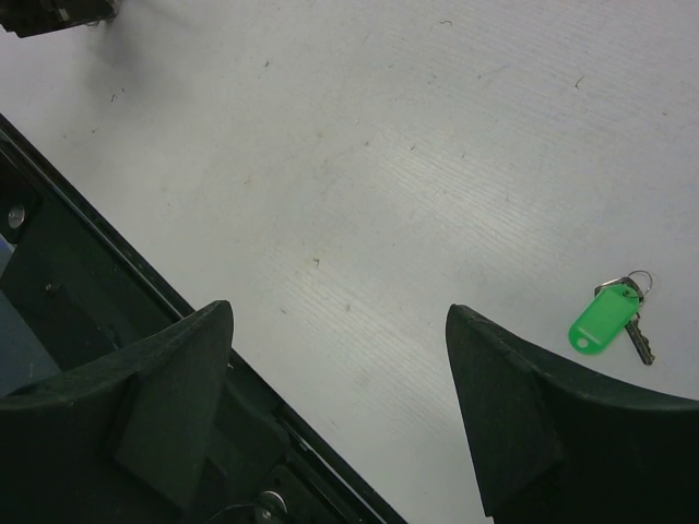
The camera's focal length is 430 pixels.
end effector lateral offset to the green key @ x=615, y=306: right 0.165 m
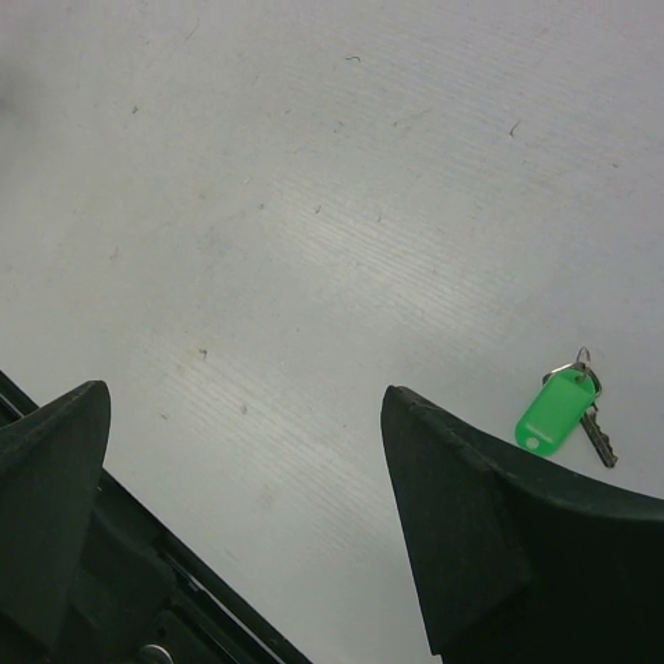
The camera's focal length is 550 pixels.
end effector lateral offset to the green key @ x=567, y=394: right 0.159 m
